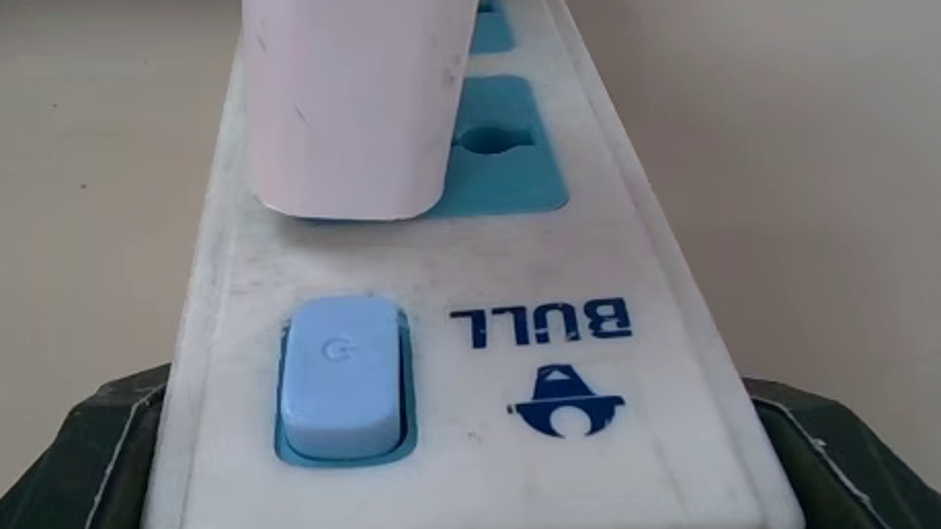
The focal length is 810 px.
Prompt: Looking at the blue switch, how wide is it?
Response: 0.4 inches

